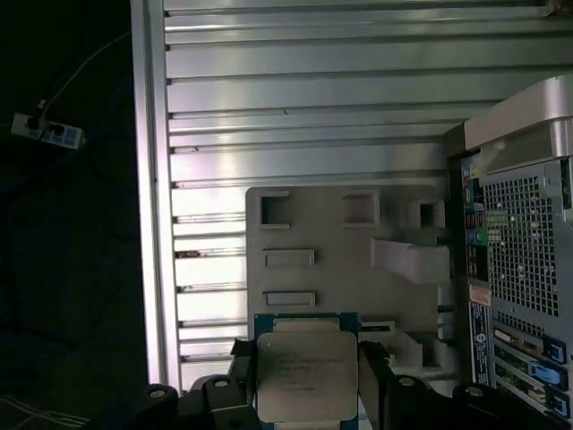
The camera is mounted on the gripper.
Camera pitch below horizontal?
87 deg

